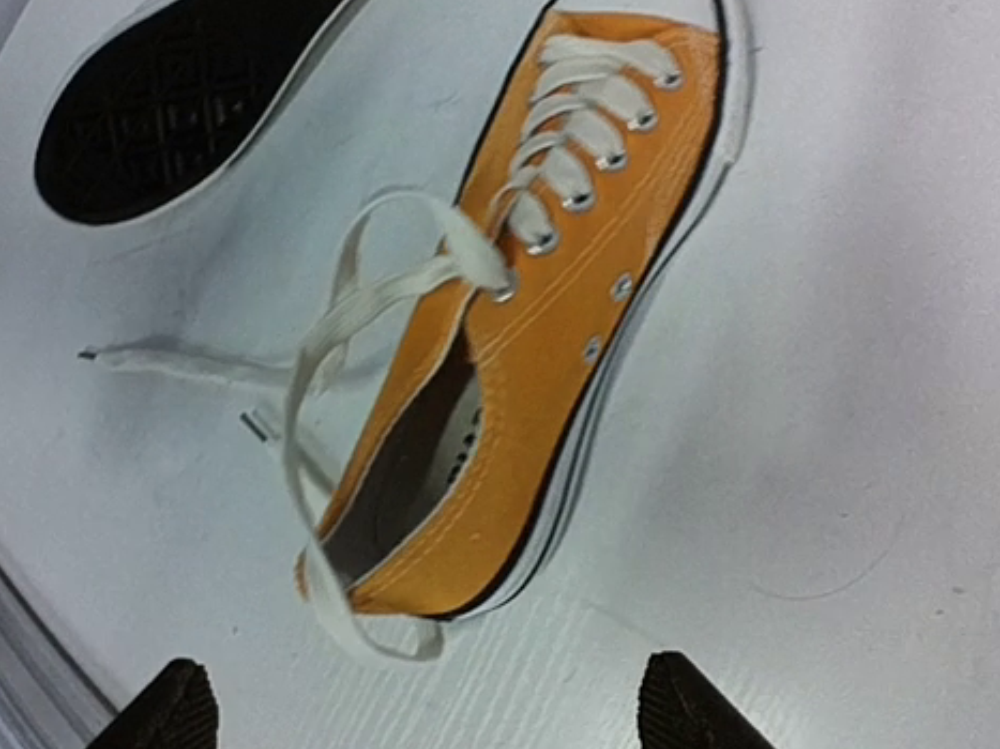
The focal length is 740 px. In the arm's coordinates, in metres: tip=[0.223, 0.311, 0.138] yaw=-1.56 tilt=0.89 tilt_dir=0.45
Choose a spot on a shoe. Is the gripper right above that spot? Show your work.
Shoe: at (183, 84)
Spot straight below the gripper: (644, 608)
Gap right in the image ≈ -0.177 m
Gap up in the image ≈ 0.222 m
Image right, in the arm's axes = (cos(yaw), sin(yaw)) = (cos(-1.56), sin(-1.56)) = (0.011, -1.000)
Image up, in the arm's axes = (-sin(yaw), cos(yaw)) = (1.000, 0.011)
Move = gap right × image right + gap up × image up = -0.177 × (0.011, -1.000) + 0.222 × (1.000, 0.011) = (0.220, 0.179) m
Goal = tip + move = (0.223, 0.311) + (0.220, 0.179) = (0.443, 0.490) m
Length of the move = √(0.220² + 0.179²) = 0.284 m
Lined up (within 0.02 m)? 0.284 ≥ 0.02, so no
